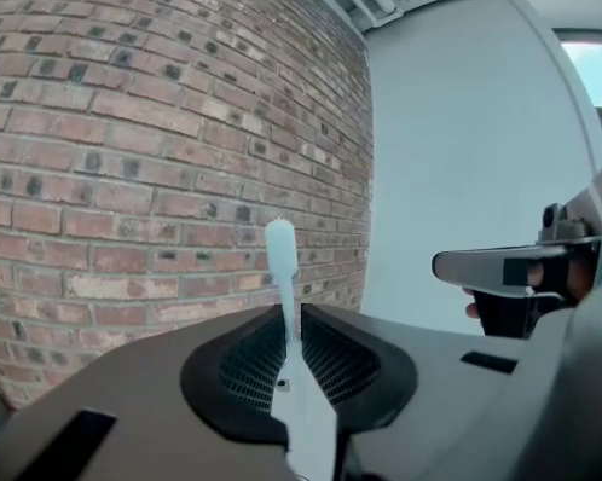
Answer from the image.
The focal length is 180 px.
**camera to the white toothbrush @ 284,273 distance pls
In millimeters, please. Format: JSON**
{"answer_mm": 99}

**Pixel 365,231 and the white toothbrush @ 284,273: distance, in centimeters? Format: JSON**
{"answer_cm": 85.1}

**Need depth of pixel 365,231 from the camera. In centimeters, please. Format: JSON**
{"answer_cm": 88.1}

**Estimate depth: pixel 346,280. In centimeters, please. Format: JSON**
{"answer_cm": 80.6}

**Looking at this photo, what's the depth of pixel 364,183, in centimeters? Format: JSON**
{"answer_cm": 83.2}

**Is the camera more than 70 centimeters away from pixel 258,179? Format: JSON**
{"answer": false}

